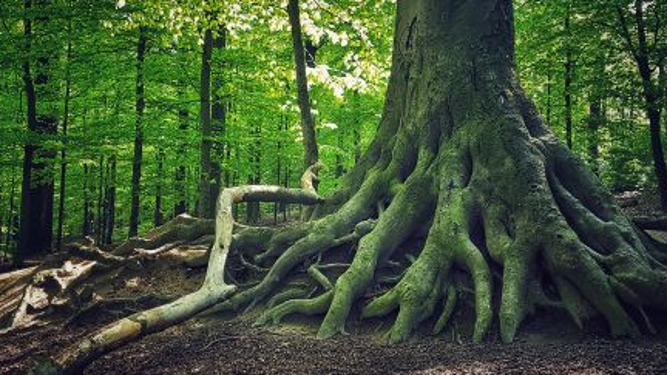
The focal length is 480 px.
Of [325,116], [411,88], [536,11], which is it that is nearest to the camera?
[411,88]

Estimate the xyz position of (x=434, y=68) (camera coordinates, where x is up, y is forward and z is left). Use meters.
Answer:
(1.47, 5.86, -1.25)

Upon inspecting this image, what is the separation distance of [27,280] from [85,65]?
6.65 meters

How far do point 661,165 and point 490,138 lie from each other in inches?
317

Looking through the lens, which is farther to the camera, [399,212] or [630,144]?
[630,144]

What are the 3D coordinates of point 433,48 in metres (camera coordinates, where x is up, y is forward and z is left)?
(1.75, 5.92, -1.25)

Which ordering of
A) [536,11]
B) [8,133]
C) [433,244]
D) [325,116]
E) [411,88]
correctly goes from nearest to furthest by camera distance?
1. [433,244]
2. [411,88]
3. [8,133]
4. [536,11]
5. [325,116]

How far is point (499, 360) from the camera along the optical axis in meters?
3.59

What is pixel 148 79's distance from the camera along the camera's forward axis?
12704 mm

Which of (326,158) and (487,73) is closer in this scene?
(487,73)

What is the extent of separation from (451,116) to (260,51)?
8.52 m

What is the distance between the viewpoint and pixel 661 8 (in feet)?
32.5

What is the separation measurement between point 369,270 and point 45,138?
957cm

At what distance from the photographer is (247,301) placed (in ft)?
17.9

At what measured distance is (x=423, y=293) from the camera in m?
4.53

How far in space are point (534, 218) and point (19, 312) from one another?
6278mm

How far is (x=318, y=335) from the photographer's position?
449 centimetres

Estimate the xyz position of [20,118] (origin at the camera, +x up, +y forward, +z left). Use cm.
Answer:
(254, 1706, 1137)

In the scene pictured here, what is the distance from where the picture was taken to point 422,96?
19.6 feet

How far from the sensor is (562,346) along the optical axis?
3.84 metres

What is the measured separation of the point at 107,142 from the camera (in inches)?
511

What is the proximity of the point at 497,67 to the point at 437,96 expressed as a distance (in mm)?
765

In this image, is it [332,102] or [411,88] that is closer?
[411,88]
